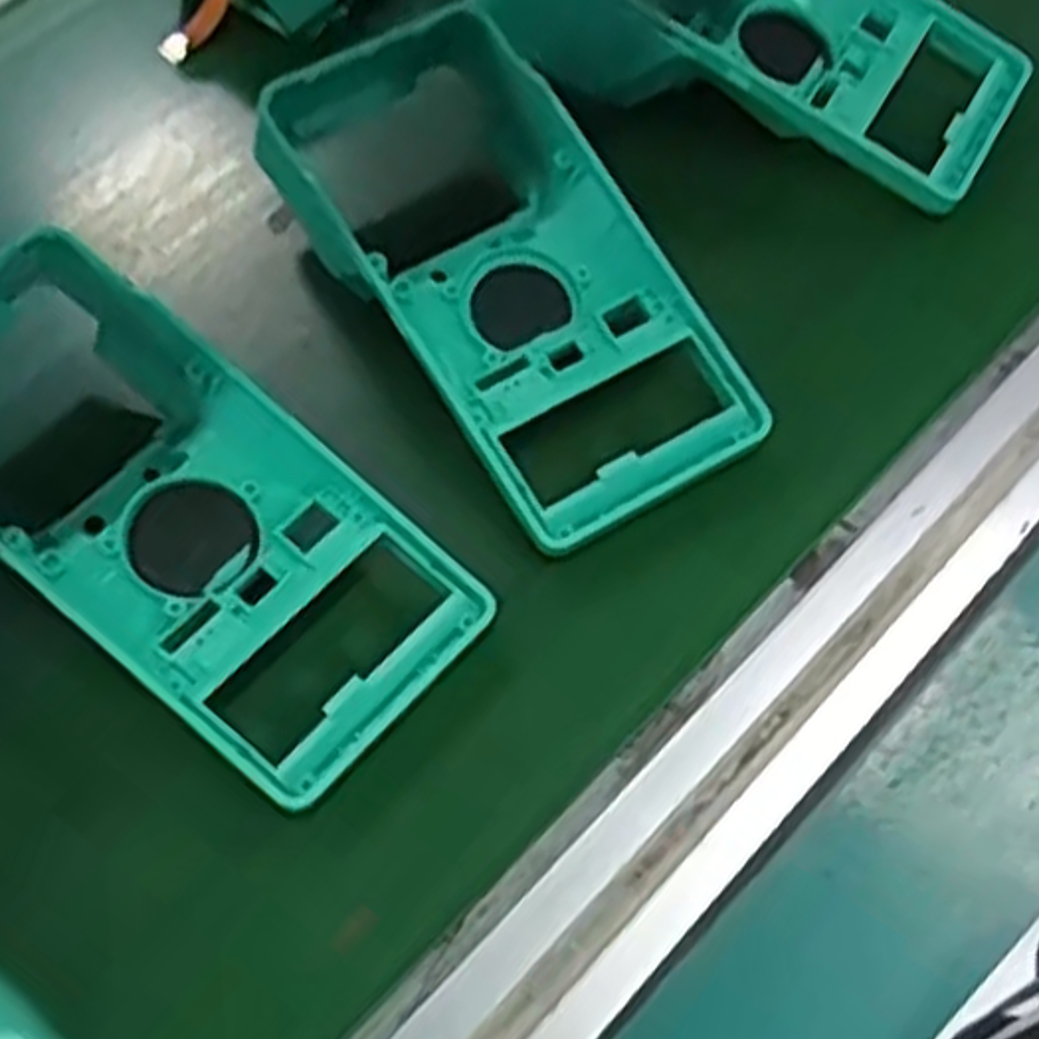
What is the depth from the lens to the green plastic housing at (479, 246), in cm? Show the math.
Edge pixels: (342, 51), (654, 507)
Actual size across the view ≈ 16.4 cm
Size in the image = √((654 - 342)² + (507 - 51)²) = 553 px
Focal length ≈ 1280 px
Distance = focal length · actual size / size in the image = 1280 · 16.4 / 553 = 38.0 cm
